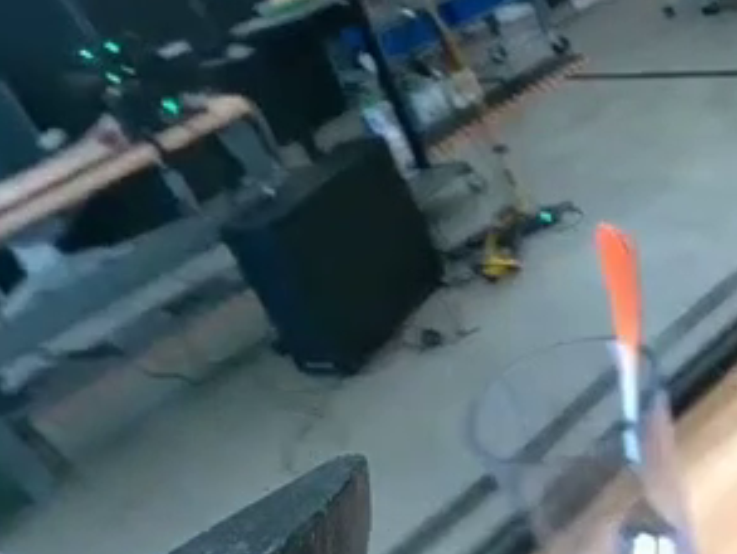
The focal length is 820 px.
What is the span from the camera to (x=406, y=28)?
393.4 centimetres

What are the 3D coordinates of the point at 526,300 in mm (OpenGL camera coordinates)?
(510, -76, -2582)

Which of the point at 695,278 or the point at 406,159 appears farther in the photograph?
the point at 406,159

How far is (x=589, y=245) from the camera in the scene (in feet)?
8.93

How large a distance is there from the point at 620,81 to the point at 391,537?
3218mm

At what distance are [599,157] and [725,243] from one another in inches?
45.19

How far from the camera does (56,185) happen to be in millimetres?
2693

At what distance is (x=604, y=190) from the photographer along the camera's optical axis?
3.11 m

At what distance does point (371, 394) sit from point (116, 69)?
4.620 ft

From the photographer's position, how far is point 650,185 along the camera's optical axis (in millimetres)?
2986

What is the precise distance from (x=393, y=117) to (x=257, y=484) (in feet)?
6.57

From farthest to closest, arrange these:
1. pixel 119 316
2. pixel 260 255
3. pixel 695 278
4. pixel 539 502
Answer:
1. pixel 119 316
2. pixel 260 255
3. pixel 695 278
4. pixel 539 502

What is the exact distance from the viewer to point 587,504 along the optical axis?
1.044ft

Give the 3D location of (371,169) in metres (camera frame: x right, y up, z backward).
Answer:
(0.019, 0.337, -2.677)

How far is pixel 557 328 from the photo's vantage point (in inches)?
92.17

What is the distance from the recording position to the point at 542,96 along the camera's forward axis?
4566mm

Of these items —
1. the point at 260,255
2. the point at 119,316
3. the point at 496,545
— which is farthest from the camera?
the point at 119,316

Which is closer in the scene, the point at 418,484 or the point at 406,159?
the point at 418,484

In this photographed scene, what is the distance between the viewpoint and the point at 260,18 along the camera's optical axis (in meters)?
3.30

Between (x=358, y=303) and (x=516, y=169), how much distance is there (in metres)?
1.41

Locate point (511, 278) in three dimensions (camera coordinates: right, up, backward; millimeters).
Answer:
(491, -4, -2755)

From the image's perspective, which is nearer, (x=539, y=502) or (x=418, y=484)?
(x=539, y=502)

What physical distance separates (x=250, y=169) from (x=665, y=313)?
162.1 centimetres
